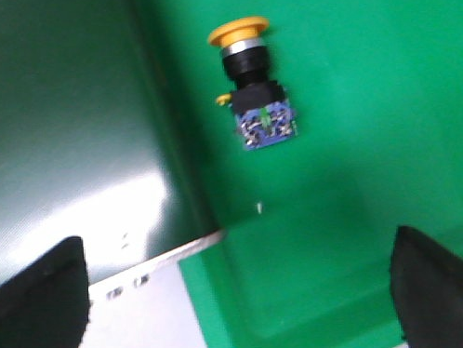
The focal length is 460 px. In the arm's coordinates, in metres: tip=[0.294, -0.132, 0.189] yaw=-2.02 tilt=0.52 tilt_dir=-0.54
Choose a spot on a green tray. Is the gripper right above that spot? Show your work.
Green tray: pixel (400, 38)
Spot straight below the gripper: (231, 236)
Error right in the image ≈ 0.115 m
Error up in the image ≈ 0.129 m
Image right, in the arm's axes = (cos(yaw), sin(yaw)) = (cos(-2.02), sin(-2.02)) = (-0.434, -0.901)
Image up, in the arm's axes = (-sin(yaw), cos(yaw)) = (0.901, -0.434)
Move = error right × image right + error up × image up = 0.115 × (-0.434, -0.901) + 0.129 × (0.901, -0.434) = (0.066, -0.160) m
Target = tip + move = (0.294, -0.132) + (0.066, -0.160) = (0.360, -0.292) m
Distance to move = √(0.066² + (-0.160)²) = 0.173 m
Lined up (within 0.02 m)? 0.173 ≥ 0.02, so no
